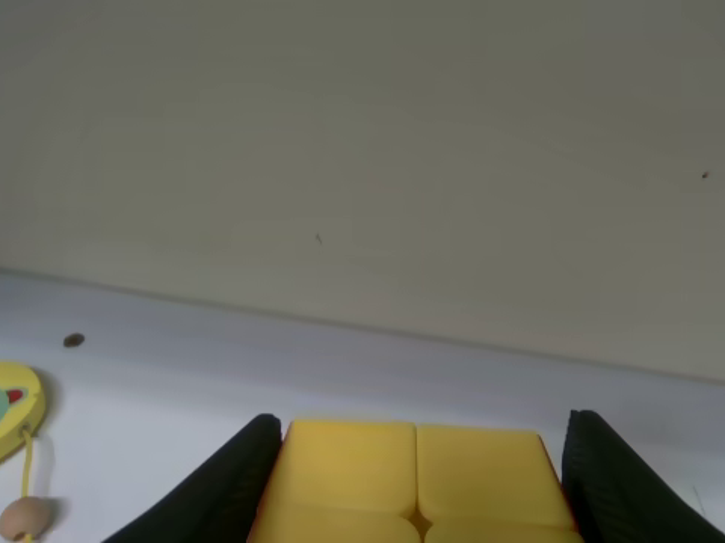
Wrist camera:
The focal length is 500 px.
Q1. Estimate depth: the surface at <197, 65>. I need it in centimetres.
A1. 18.9 cm.

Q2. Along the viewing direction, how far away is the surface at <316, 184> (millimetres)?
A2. 209 mm.

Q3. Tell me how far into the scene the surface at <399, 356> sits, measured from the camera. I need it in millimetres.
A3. 236 mm.

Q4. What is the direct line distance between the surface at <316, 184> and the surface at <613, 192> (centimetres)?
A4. 12.2 cm.

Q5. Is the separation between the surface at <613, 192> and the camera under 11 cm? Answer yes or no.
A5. No.

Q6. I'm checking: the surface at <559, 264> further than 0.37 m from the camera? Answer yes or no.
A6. No.

